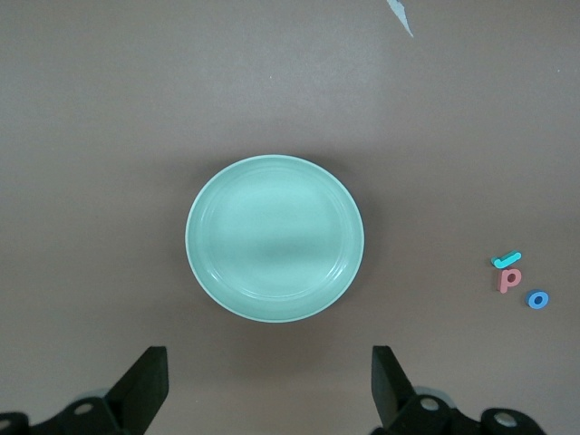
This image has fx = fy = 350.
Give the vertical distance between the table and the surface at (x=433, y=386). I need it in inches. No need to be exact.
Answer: 0 in
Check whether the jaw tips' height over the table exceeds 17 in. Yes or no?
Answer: no
